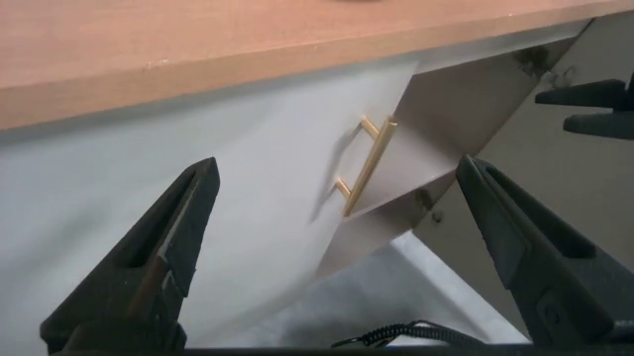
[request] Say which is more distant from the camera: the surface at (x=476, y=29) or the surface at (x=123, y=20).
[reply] the surface at (x=476, y=29)
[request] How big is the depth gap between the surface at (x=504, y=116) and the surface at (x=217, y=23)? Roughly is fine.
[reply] 44 cm
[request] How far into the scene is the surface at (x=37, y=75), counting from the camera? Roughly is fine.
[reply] 11 cm
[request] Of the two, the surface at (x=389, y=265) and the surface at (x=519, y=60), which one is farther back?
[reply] the surface at (x=389, y=265)
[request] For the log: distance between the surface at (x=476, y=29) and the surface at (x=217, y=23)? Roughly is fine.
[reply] 20 cm
